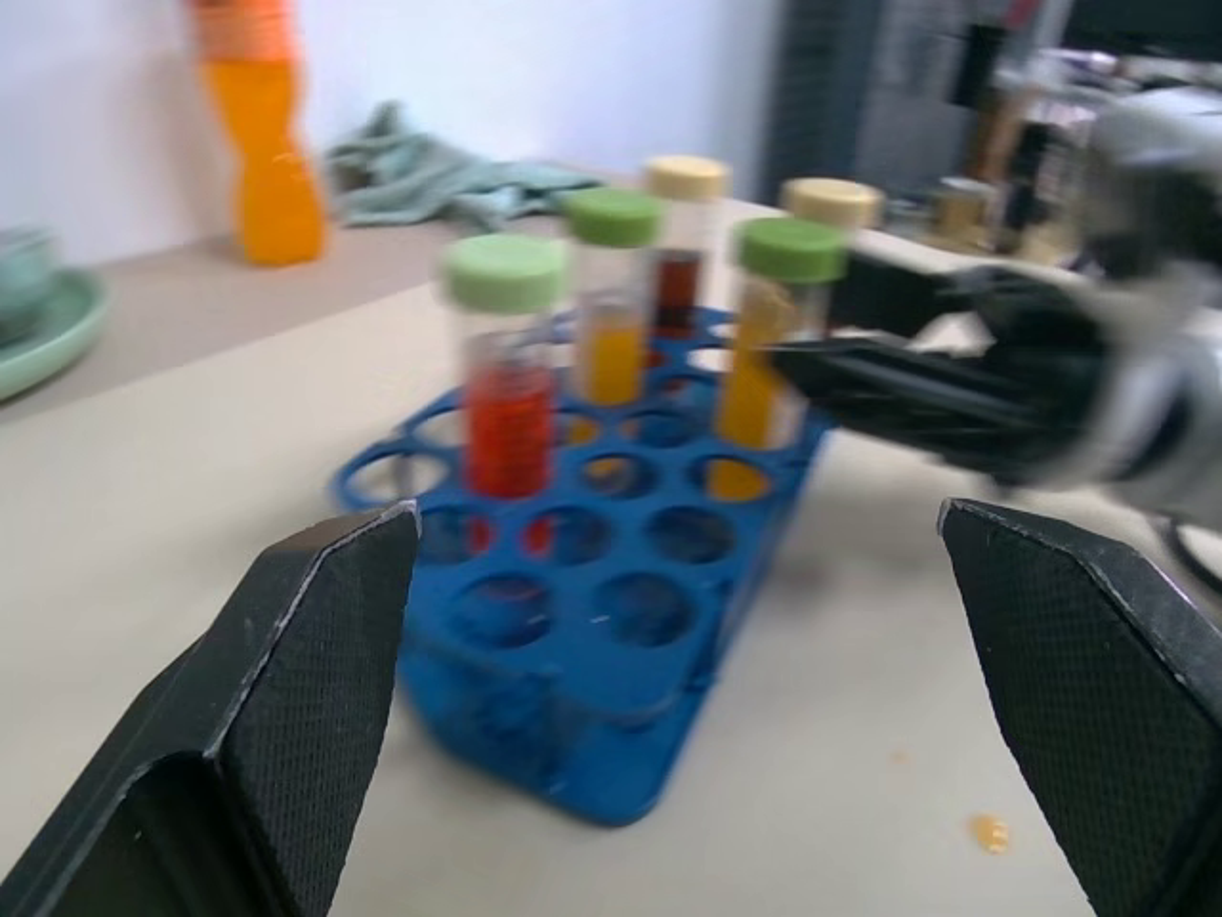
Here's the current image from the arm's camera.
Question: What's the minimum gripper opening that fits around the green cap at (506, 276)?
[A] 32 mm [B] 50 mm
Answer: [A] 32 mm

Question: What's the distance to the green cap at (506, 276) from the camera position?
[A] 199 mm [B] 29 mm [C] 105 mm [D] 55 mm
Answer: [A] 199 mm

